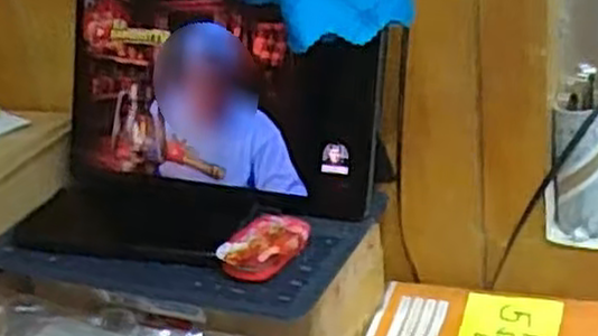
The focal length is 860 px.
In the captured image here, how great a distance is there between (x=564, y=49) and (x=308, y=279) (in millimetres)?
255

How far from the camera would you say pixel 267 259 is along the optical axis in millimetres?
570

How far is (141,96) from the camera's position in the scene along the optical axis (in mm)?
695

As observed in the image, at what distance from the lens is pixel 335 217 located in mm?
625

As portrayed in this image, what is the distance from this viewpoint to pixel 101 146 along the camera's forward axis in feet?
2.409

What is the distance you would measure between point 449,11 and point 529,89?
0.078 m

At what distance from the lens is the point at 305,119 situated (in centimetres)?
63.6

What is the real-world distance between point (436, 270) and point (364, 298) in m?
0.065

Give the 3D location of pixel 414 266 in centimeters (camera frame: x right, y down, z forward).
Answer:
(9.4, 8.0, 69.5)

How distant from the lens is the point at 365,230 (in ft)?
2.030

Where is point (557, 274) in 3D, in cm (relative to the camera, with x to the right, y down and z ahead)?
(19.8, 8.2, 65.2)

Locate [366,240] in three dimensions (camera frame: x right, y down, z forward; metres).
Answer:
(0.050, 0.053, 0.631)

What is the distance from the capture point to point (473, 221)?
26.20 inches

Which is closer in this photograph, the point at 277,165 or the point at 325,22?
the point at 325,22

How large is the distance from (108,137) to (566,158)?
1.213 ft

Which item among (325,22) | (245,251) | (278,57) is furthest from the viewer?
(278,57)

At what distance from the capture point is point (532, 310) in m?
0.640

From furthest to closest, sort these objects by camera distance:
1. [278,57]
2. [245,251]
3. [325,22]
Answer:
[278,57] > [245,251] > [325,22]

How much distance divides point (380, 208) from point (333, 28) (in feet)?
0.612

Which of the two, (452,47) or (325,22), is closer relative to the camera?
(325,22)

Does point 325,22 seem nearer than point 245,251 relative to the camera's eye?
Yes

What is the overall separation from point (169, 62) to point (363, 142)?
0.174 meters

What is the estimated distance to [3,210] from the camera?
2.217ft
